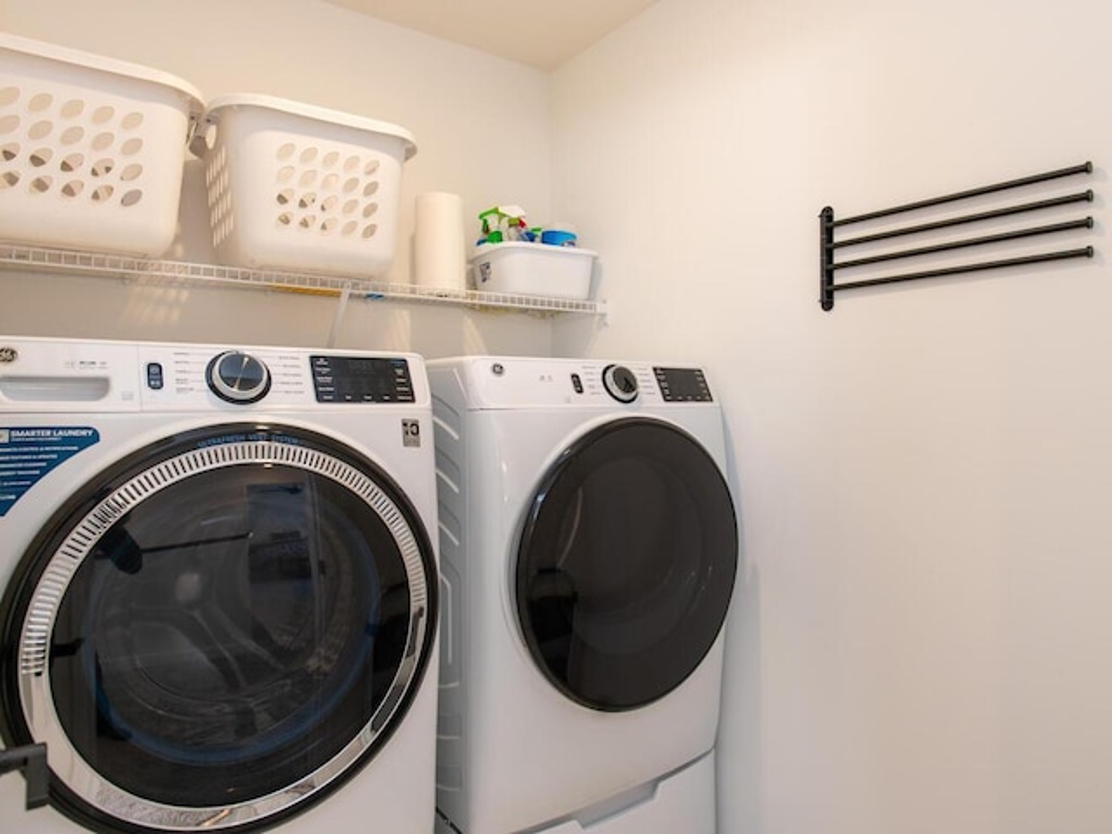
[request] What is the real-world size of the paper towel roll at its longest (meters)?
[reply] I'd guess 0.23 m.
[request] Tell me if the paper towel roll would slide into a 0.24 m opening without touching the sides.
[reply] Yes
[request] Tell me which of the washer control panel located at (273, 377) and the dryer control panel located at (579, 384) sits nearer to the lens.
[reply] The washer control panel is the nearer one.
